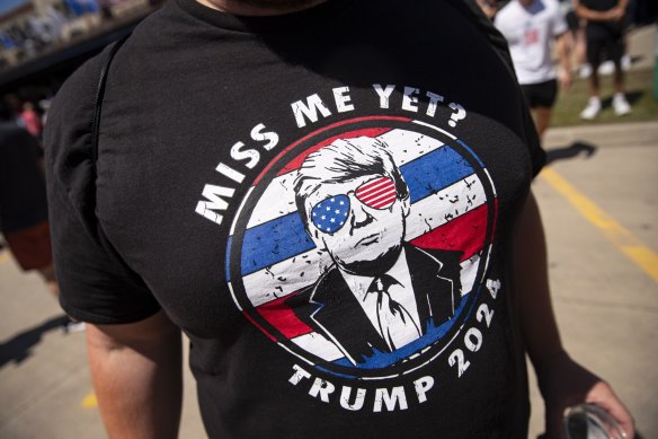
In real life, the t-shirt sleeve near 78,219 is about 0.250 m long.
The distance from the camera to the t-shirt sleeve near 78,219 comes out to 0.621 m.
